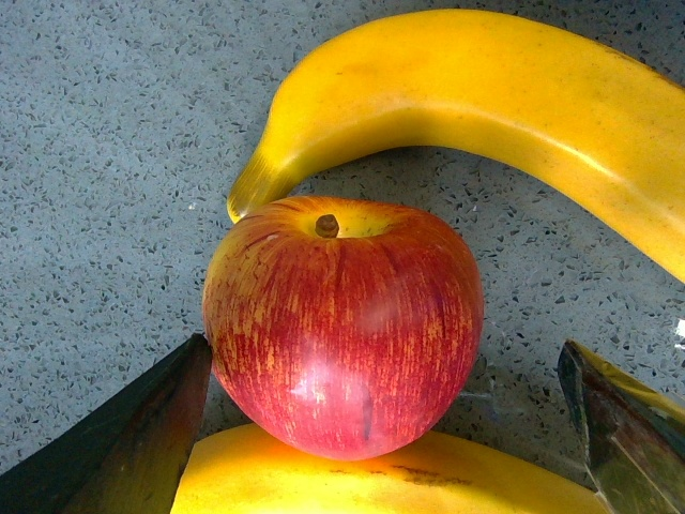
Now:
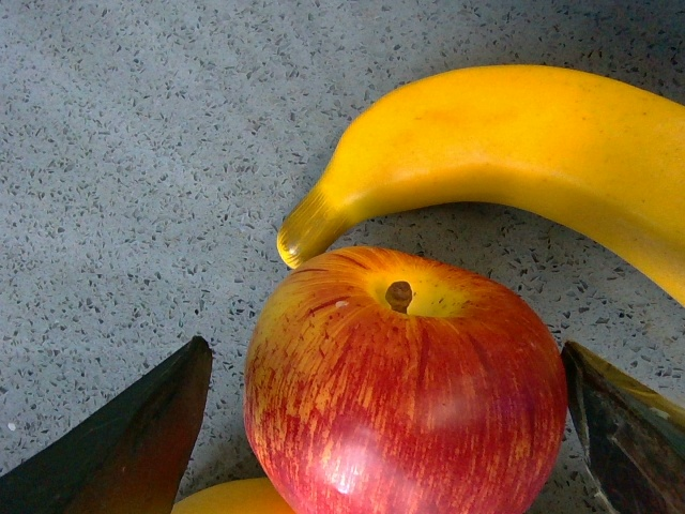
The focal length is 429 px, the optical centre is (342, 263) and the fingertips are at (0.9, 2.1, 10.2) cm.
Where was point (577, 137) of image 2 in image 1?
[483, 73]
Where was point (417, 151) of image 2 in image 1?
[343, 104]
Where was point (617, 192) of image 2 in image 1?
[522, 119]
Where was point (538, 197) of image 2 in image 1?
[459, 134]
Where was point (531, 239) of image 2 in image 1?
[462, 175]
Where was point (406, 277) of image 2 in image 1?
[335, 214]
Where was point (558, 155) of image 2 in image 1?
[469, 92]
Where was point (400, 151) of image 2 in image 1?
[328, 106]
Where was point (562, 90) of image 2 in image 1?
[466, 31]
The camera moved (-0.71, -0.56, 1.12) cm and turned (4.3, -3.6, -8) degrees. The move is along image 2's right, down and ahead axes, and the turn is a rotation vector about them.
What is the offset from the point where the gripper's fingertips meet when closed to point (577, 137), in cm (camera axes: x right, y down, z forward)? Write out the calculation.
Same point in image 1: (483, 73)
Lens distortion: small
With the camera's turn undone = (483, 73) rotated by (-4.3, 3.6, 8) degrees = (532, 129)
Parallax in x = 532 - 577 = -45 px
Pixels from centre = 532 - 342 = 190 px
Depth = (focal length × move right - pixels from centre × move ahead) / parallax = (429 × (-0.71) - 190 × 1.12) / (-45) = (-304.59 - 212.8) / (-45) = -517.39 / (-45) = 11.5 cm
Right of the camera = (x - centre x) × depth / focal length = (577 - 342) × 11.5 / 429 = 6.3 cm
Down from the camera = (y - centre y) × depth / focal length = (137 - 263) × 11.5 / 429 = -3.4 cm
From the fingertips = (right, down, depth) - fingertips = (6.3, -3.4, 11.5) - (0.9, 2.1, 10.2) = (5.4, -5.5, 1.3) cm
Would the fingertips close on that exact spot? no
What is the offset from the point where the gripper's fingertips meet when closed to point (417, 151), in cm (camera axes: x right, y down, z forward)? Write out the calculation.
Same point in image 1: (343, 104)
Lens distortion: small
With the camera's turn undone = (343, 104) rotated by (-4.3, 3.6, 8) degrees = (389, 143)
Parallax in x = 389 - 417 = -28 px
Pixels from centre = 389 - 342 = 47 px
Depth = (focal length × move right - pixels from centre × move ahead) / parallax = (429 × (-0.71) - 47 × 1.12) / (-28) = (-304.59 - 52.64) / (-28) = -357.23 / (-28) = 12.8 cm
Right of the camera = (x - centre x) × depth / focal length = (417 - 342) × 12.8 / 429 = 2.2 cm
Down from the camera = (y - centre y) × depth / focal length = (151 - 263) × 12.8 / 429 = -3.3 cm
From the fingertips = (right, down, depth) - fingertips = (2.2, -3.3, 12.8) - (0.9, 2.1, 10.2) = (1.3, -5.4, 2.6) cm
Would the fingertips close on that exact spot? no
